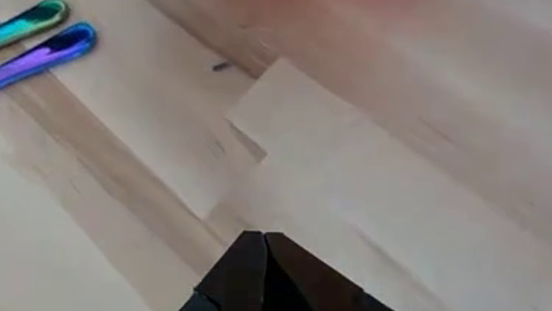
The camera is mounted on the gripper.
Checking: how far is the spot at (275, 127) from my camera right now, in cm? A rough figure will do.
23 centimetres
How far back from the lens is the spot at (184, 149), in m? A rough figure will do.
0.23 metres
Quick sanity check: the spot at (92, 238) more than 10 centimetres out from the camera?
yes
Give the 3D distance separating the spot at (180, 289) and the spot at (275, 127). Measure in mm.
88 millimetres
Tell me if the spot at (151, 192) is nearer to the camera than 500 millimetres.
yes
